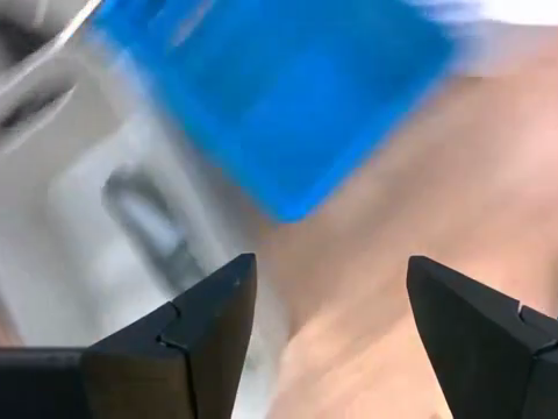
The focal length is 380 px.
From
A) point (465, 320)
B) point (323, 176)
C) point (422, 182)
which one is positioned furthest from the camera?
point (422, 182)

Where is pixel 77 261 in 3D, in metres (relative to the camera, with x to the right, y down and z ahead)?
(-0.140, 0.036, 0.268)

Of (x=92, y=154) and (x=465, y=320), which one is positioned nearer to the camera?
(x=465, y=320)

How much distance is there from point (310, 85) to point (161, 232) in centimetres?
13.5

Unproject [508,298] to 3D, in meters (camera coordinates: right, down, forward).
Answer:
(0.047, 0.018, 0.074)

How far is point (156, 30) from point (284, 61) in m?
0.080

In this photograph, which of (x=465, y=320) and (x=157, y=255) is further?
(x=157, y=255)

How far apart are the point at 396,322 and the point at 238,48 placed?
19.4cm

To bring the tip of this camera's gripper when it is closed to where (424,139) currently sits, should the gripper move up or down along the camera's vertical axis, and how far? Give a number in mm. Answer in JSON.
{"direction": "up", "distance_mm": 60}

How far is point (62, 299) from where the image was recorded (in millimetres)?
251

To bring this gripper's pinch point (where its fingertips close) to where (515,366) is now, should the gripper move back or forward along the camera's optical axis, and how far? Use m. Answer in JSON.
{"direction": "back", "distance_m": 0.049}

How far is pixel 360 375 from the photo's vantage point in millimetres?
221

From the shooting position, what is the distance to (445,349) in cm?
8.2

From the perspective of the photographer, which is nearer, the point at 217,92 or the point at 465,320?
the point at 465,320

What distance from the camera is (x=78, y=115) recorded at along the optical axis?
0.740 ft

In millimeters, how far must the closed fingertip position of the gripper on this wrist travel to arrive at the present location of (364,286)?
119

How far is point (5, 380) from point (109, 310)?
0.251 metres

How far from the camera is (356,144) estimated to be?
0.170 m

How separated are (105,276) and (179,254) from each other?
59mm

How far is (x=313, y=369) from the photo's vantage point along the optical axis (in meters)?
0.228

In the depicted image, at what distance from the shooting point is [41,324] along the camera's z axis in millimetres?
230

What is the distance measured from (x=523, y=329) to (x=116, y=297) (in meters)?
0.255

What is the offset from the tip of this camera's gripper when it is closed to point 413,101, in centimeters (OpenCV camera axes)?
(4.5, -6.9, 6.0)

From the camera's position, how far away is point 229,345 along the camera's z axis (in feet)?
0.263

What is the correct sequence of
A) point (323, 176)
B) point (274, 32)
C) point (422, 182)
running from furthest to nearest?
point (274, 32)
point (422, 182)
point (323, 176)

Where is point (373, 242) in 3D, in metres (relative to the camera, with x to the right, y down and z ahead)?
(0.056, 0.019, 0.219)

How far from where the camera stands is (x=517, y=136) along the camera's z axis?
19.8 cm
